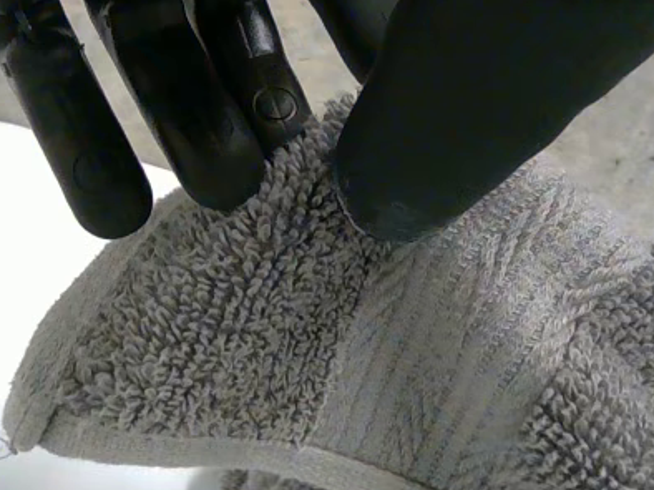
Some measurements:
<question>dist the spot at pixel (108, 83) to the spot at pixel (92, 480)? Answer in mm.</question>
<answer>487 mm</answer>
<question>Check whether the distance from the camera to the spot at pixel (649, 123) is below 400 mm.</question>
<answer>nope</answer>
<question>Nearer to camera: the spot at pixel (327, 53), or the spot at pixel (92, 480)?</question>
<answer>the spot at pixel (92, 480)</answer>
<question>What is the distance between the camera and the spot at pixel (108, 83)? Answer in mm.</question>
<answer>645 mm</answer>
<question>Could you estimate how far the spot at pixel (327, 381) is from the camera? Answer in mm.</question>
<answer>126 mm</answer>
